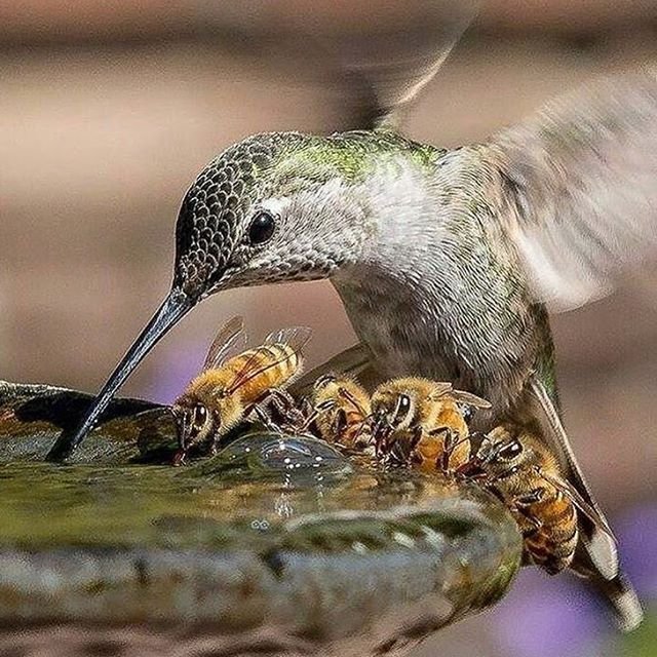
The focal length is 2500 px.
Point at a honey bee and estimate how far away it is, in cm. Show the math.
Position in the image: (534, 495)
Opposite edges: (493, 430), (574, 555)
Apparent size = √((574 − 493)² + (555 − 430)²) = 149 px
Real size ≈ 1.3 cm
Depth = focal length × real size / apparent size = 2500 × 1.3 / 149 = 21.8 cm
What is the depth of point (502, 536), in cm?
16.6
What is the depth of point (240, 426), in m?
0.205
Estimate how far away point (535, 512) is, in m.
0.217
